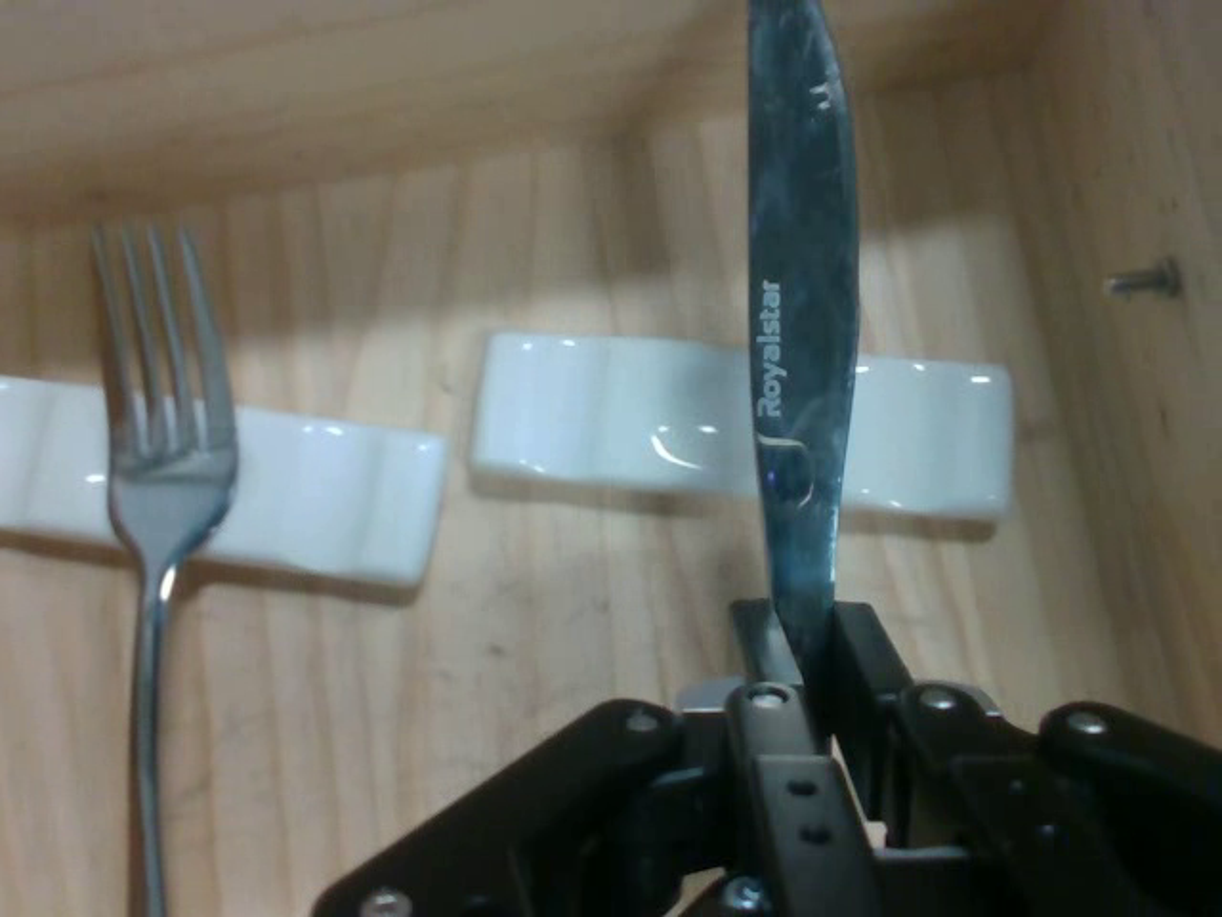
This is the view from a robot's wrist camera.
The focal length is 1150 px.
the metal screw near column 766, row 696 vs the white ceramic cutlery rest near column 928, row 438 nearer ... the metal screw
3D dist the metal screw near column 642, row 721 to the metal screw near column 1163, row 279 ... 13.4 centimeters
